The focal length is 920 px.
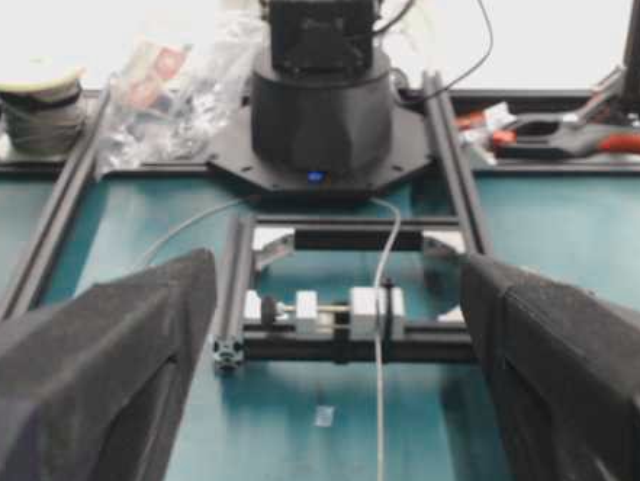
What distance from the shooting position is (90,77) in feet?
3.167

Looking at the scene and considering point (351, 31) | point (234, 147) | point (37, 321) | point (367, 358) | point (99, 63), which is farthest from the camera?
point (99, 63)

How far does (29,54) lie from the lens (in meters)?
0.863

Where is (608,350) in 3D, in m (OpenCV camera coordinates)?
(0.034, 0.013, 0.109)

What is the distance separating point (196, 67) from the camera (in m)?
0.896

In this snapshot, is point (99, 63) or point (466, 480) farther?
point (99, 63)

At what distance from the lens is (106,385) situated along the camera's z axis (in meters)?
0.105

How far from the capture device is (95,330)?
0.114 m

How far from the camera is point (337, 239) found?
69.2 cm

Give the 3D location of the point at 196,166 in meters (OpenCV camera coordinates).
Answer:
(-0.110, -0.066, 0.824)

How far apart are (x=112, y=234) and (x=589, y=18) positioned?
765 mm

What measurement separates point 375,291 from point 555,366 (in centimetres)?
45.2

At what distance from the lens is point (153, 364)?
0.415 feet

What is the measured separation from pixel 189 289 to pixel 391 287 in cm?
43.5

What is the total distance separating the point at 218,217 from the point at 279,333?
8.49 inches

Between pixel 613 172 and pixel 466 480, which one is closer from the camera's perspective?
pixel 466 480

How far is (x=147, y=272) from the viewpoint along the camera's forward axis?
145 mm

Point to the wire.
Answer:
(380, 445)
